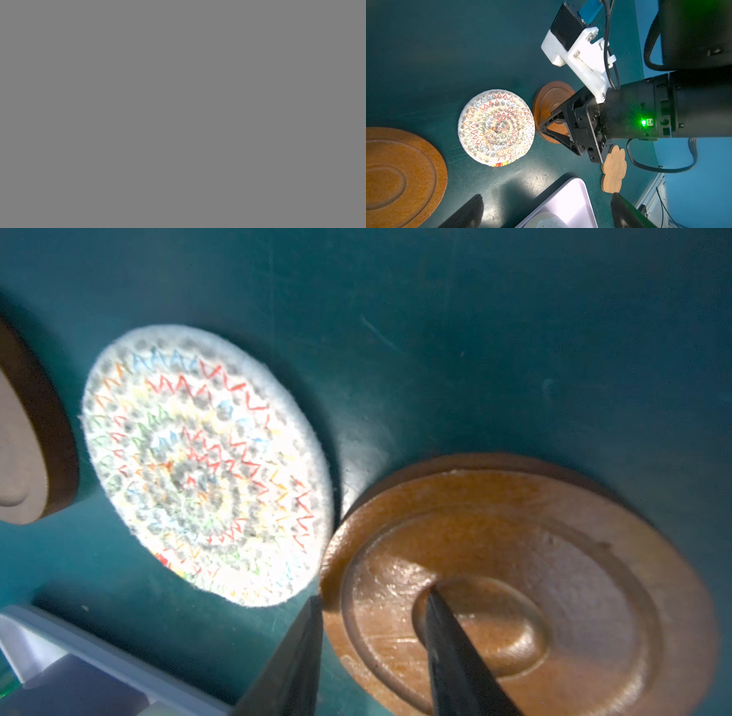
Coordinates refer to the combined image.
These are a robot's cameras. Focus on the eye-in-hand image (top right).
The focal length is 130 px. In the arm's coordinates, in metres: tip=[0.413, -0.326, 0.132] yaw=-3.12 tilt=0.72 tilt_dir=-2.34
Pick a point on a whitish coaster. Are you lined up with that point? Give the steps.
Whitish coaster: pixel (496, 127)
Going straight down, the gripper lands at: (505, 164)
Error right in the image ≈ -0.012 m
Error up in the image ≈ 0.050 m
Image right, in the arm's axes = (cos(yaw), sin(yaw)) = (cos(-3.12), sin(-3.12)) = (-1.000, -0.022)
Image up, in the arm's axes = (-sin(yaw), cos(yaw)) = (0.022, -1.000)
Move = error right × image right + error up × image up = -0.012 × (-1.000, -0.022) + 0.050 × (0.022, -1.000) = (0.013, -0.050) m
New position = tip + move = (0.413, -0.326) + (0.013, -0.050) = (0.426, -0.376) m
Length of the move = √(0.013² + (-0.050)²) = 0.052 m
Lined up (within 0.02 m)? 0.052 ≥ 0.02, so no
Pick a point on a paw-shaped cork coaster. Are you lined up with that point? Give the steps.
Paw-shaped cork coaster: pixel (614, 169)
Going straight down, the gripper lands at: (505, 164)
Error right in the image ≈ 0.293 m
Error up in the image ≈ -0.057 m
Image right, in the arm's axes = (cos(yaw), sin(yaw)) = (cos(-3.12), sin(-3.12)) = (-1.000, -0.022)
Image up, in the arm's axes = (-sin(yaw), cos(yaw)) = (0.022, -1.000)
Move = error right × image right + error up × image up = 0.293 × (-1.000, -0.022) + (-0.057) × (0.022, -1.000) = (-0.294, 0.051) m
New position = tip + move = (0.413, -0.326) + (-0.294, 0.051) = (0.119, -0.275) m
Length of the move = √((-0.294)² + 0.051²) = 0.298 m
Lined up (within 0.02 m)? 0.298 ≥ 0.02, so no
